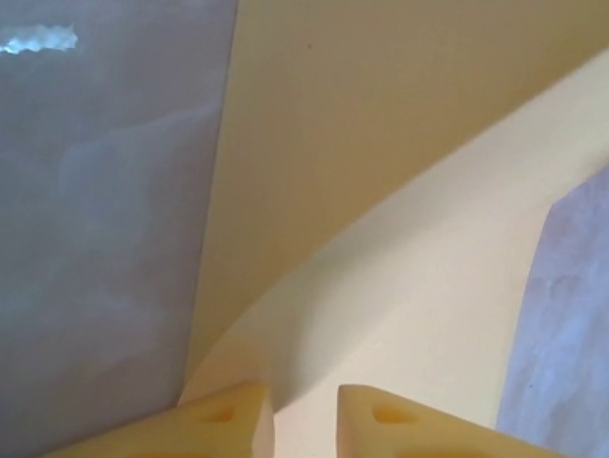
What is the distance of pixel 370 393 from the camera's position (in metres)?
0.086

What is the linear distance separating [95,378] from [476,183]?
8.2 cm

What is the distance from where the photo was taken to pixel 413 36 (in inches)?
3.77

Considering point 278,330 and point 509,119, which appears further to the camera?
point 509,119

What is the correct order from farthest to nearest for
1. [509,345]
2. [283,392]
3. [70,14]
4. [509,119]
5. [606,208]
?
[606,208] → [509,345] → [509,119] → [283,392] → [70,14]

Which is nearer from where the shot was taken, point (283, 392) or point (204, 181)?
point (204, 181)

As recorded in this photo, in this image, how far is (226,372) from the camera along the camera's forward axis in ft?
0.294

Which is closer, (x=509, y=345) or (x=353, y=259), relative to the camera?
(x=353, y=259)

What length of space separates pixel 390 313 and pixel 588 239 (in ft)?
0.288

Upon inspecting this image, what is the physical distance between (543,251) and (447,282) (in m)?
0.042

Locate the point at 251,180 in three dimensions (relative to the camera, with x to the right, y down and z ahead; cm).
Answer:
(-0.7, -0.7, 8.2)

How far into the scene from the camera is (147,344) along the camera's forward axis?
7.8 centimetres

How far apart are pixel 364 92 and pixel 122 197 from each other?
1.62 inches

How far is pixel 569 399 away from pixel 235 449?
162mm

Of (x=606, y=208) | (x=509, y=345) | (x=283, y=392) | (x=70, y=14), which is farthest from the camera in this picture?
(x=606, y=208)

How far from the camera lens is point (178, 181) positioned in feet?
0.242

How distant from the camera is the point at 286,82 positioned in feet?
0.266

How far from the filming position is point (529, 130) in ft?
0.433

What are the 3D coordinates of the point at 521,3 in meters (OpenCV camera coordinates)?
(0.042, -0.044, 0.115)

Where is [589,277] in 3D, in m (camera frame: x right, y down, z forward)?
(0.085, 0.014, 0.182)

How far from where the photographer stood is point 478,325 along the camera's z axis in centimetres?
14.1

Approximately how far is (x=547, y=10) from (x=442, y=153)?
4.3cm

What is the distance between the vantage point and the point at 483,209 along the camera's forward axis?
5.01 inches
